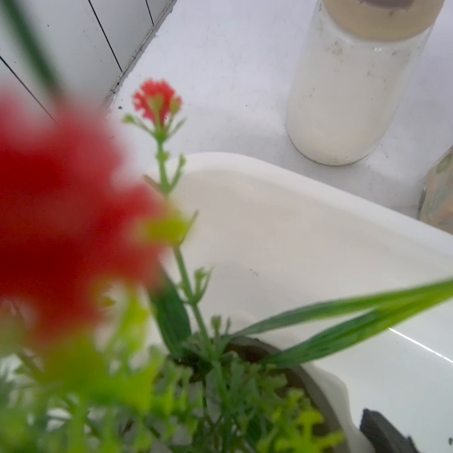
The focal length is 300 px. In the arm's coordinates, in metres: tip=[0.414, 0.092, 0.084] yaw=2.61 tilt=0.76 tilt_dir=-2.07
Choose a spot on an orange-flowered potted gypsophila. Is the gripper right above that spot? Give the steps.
Orange-flowered potted gypsophila: at (110, 422)
Going straight down, the gripper lands at: (230, 395)
Offset right in the image ≈ -0.029 m
Offset up in the image ≈ 0.005 m, after correcting for the viewing angle (in raw pixels, the point is below the landing spot)
Image right, in the arm's axes = (cos(yaw), sin(yaw)) = (cos(2.61), sin(2.61)) = (-0.862, 0.507)
Image up, in the arm's axes = (-sin(yaw), cos(yaw)) = (-0.507, -0.862)
Move = offset right × image right + offset up × image up = -0.029 × (-0.862, 0.507) + 0.005 × (-0.507, -0.862) = (0.022, -0.019) m
Target = tip + move = (0.414, 0.092) + (0.022, -0.019) = (0.436, 0.073) m
Length of the move = √(0.022² + (-0.019)²) = 0.029 m
Lined up (within 0.02 m)? 0.029 ≥ 0.02, so no
